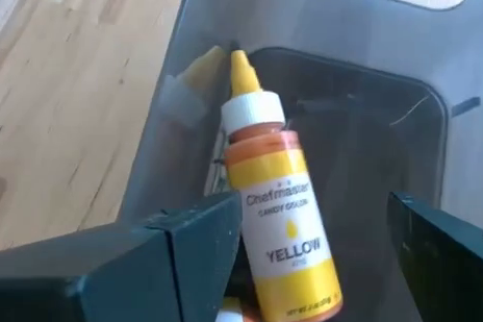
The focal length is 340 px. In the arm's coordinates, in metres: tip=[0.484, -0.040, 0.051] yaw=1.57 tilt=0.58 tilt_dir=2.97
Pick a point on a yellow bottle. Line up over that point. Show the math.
Yellow bottle: pixel (298, 291)
Where the gripper would land: (310, 206)
Gap right in the image ≈ -0.005 m
Gap up in the image ≈ -0.029 m
Image right, in the arm's axes = (cos(yaw), sin(yaw)) = (cos(1.57), sin(1.57)) = (0.001, 1.000)
Image up, in the arm's axes = (-sin(yaw), cos(yaw)) = (-1.000, 0.001)
Move = gap right × image right + gap up × image up = -0.005 × (0.001, 1.000) + (-0.029) × (-1.000, 0.001) = (0.029, -0.005) m
Target = tip + move = (0.484, -0.040) + (0.029, -0.005) = (0.513, -0.045) m
Length of the move = √(0.029² + (-0.005)²) = 0.029 m
Lined up already (within 0.02 m)? 0.029 ≥ 0.02, so no
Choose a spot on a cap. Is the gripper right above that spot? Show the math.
Cap: pixel (254, 107)
Where the gripper would land: (310, 206)
Gap right in the image ≈ -0.021 m
Gap up in the image ≈ 0.040 m
Image right, in the arm's axes = (cos(yaw), sin(yaw)) = (cos(1.57), sin(1.57)) = (0.001, 1.000)
Image up, in the arm's axes = (-sin(yaw), cos(yaw)) = (-1.000, 0.001)
Move = gap right × image right + gap up × image up = -0.021 × (0.001, 1.000) + 0.040 × (-1.000, 0.001) = (-0.040, -0.021) m
Target = tip + move = (0.484, -0.040) + (-0.040, -0.021) = (0.444, -0.061) m
Length of the move = √((-0.040)² + (-0.021)²) = 0.045 m
Lined up (within 0.02 m)? 0.045 ≥ 0.02, so no
